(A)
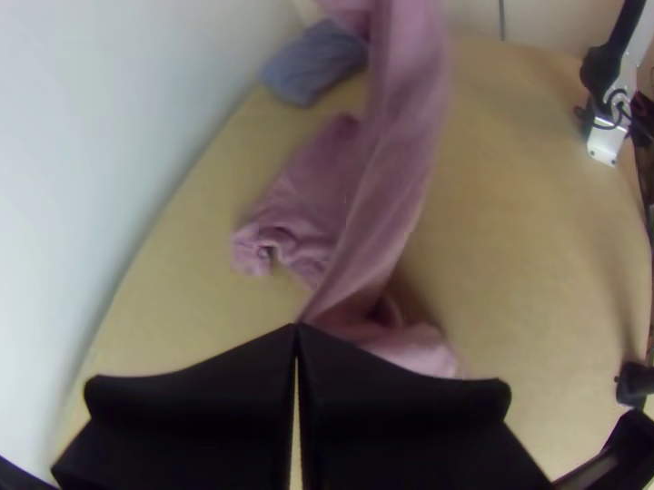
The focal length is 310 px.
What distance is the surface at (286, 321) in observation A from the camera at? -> 350 mm
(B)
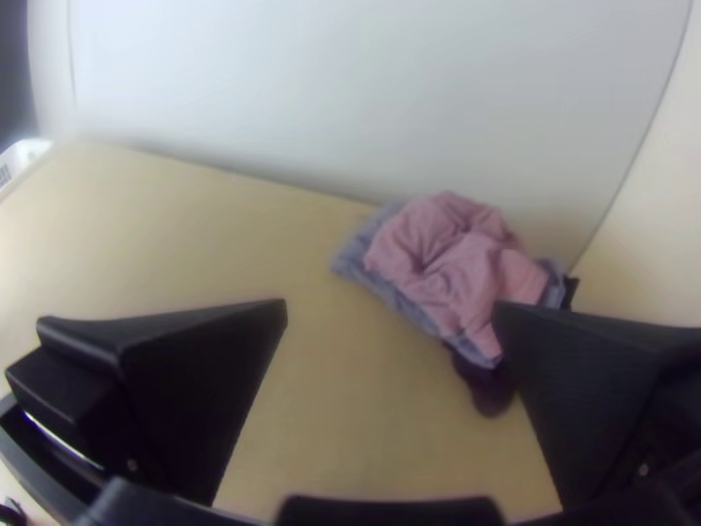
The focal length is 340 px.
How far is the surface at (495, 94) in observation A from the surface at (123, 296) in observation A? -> 716 mm
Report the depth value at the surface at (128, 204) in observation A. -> 616 mm
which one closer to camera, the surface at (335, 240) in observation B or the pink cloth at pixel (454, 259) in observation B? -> the pink cloth at pixel (454, 259) in observation B
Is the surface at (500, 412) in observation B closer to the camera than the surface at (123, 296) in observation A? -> yes
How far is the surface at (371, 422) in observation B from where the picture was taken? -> 338 mm
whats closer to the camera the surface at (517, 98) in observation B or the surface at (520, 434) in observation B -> the surface at (520, 434) in observation B
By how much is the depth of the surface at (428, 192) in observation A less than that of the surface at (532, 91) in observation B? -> 166 mm
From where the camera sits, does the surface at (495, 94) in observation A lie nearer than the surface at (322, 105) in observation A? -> yes
